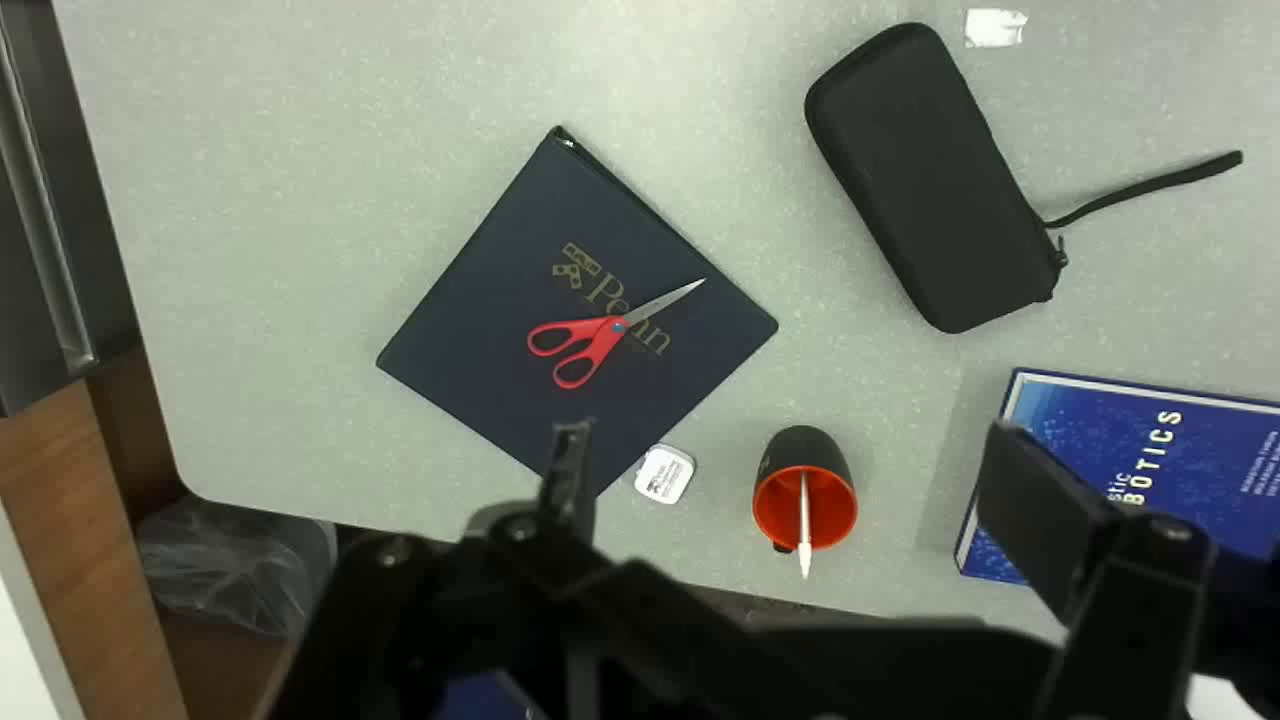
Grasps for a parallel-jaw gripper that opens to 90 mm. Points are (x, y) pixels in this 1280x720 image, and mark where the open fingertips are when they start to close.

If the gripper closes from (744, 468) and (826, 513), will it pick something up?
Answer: Yes

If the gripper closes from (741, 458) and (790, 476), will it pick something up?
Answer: Yes

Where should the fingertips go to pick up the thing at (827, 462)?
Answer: [[748, 464], [822, 500]]

